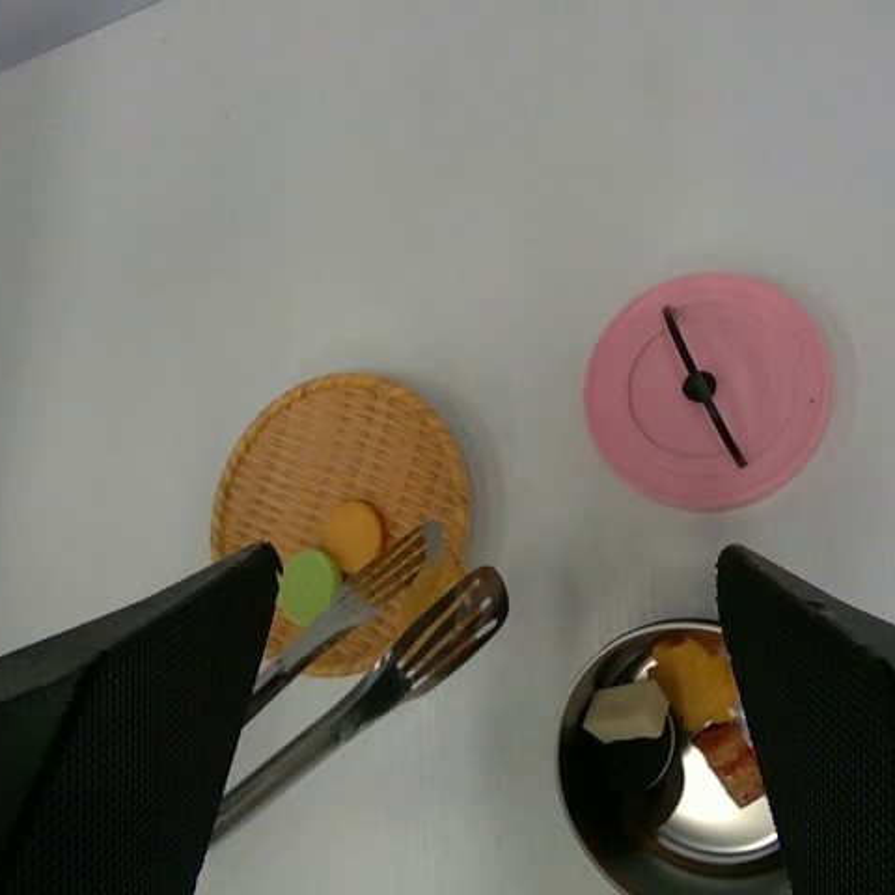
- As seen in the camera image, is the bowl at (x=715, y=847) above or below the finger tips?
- Below.
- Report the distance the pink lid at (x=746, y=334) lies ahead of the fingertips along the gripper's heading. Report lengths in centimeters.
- 20.4cm.
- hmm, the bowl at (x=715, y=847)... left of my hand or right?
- Right.
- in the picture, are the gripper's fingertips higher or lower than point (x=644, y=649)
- Higher.
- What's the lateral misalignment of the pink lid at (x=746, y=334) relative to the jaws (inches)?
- 4.9in to the right.
